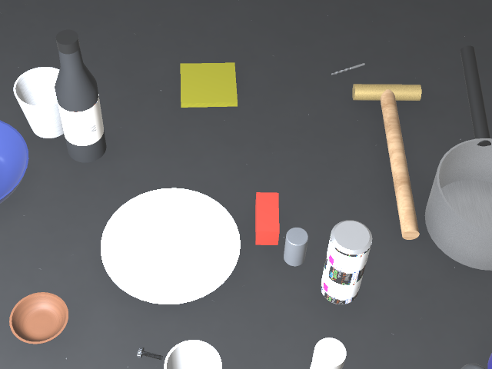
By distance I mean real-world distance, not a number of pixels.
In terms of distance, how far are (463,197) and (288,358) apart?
0.383 metres

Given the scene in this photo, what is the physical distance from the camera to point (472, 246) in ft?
3.813

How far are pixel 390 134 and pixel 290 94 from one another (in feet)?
0.611

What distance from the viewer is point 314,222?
1.239m

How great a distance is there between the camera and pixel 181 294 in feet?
3.738

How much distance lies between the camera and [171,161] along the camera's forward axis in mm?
1302

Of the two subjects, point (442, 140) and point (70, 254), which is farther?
point (442, 140)

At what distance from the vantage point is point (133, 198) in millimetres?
1224

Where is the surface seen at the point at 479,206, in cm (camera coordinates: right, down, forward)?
(35.1, 3.3, 126.2)

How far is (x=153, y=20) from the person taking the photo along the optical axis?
1498mm

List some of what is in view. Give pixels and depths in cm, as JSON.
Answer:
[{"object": "hammer", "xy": [395, 145], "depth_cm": 130.3}, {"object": "can", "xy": [345, 261], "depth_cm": 106.7}]

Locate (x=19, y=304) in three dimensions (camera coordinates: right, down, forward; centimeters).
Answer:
(-30.2, 15.9, 111.6)

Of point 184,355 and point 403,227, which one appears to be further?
point 403,227

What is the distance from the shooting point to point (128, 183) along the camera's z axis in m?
1.272

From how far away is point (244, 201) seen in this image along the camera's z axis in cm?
125.8

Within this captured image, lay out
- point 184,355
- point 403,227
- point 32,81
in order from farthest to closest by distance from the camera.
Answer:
point 32,81, point 403,227, point 184,355

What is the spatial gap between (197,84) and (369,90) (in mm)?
284

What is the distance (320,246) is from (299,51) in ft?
1.330
